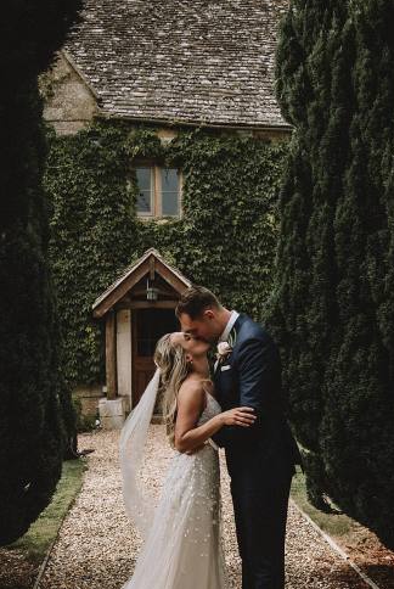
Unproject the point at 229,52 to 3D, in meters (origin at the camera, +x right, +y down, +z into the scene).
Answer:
(0.84, -6.29, 17.39)

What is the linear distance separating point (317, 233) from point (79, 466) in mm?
6900

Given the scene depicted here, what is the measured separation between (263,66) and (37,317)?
14.1 meters

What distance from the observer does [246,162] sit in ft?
50.4

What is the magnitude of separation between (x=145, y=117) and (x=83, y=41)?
3701mm

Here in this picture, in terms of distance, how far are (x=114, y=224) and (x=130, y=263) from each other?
952 millimetres

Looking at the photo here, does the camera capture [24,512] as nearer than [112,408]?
Yes

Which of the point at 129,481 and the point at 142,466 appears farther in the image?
the point at 142,466

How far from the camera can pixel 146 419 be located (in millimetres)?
4474

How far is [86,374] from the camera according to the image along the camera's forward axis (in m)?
14.8

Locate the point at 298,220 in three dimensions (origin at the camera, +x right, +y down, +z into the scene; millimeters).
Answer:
(807, -583, 5263)

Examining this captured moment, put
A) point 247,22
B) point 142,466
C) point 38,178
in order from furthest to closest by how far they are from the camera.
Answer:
point 247,22 > point 142,466 > point 38,178

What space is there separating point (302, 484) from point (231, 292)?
6408 mm

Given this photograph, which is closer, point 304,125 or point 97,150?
point 304,125

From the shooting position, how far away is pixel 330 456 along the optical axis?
15.5ft

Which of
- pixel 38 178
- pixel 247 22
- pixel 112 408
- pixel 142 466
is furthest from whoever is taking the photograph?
pixel 247 22

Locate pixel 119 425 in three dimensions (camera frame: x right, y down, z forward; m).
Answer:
(-1.70, 2.88, 14.33)

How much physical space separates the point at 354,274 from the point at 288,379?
1.04 metres

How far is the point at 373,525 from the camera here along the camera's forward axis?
4.56 m

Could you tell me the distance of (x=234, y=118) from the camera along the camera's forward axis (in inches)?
605

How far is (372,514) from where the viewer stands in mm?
4540

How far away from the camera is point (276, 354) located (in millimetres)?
3996

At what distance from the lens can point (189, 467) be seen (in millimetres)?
4162
